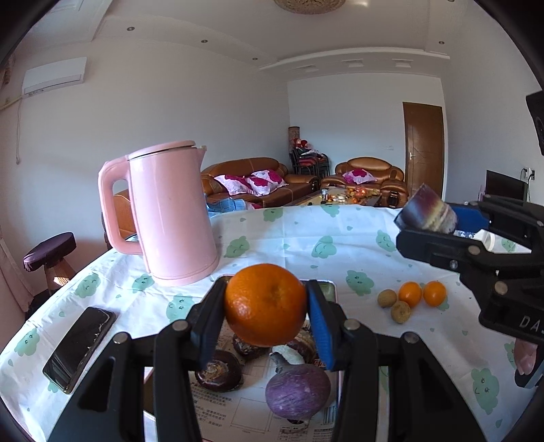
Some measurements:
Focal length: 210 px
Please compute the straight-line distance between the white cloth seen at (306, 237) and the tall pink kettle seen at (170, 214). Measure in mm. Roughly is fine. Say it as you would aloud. two hundred sixty-four millimetres
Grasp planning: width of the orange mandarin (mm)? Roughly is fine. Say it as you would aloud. forty-one millimetres
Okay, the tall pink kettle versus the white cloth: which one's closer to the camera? the tall pink kettle
